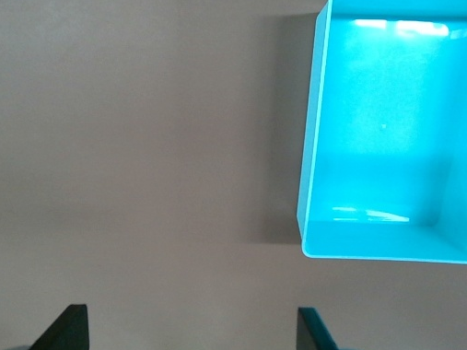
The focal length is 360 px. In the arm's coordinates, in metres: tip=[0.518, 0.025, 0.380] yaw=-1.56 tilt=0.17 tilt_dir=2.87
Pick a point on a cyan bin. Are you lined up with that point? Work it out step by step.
Cyan bin: at (309, 184)
Spot straight below the gripper: (221, 154)
Gap right in the picture ≈ 0.112 m
Gap up in the picture ≈ -0.018 m
Picture right, in the arm's axes = (cos(yaw), sin(yaw)) = (cos(-1.56), sin(-1.56)) = (0.011, -1.000)
Picture up, in the arm's axes = (-sin(yaw), cos(yaw)) = (1.000, 0.011)
Move = gap right * picture right + gap up * picture up = 0.112 * (0.011, -1.000) + (-0.018) * (1.000, 0.011) = (-0.017, -0.112) m
Goal = tip + move = (0.518, 0.025) + (-0.017, -0.112) = (0.501, -0.087) m
Distance to move = sqrt((-0.017)^2 + (-0.112)^2) = 0.113 m
Lined up (within 0.02 m)? 0.113 >= 0.02, so no
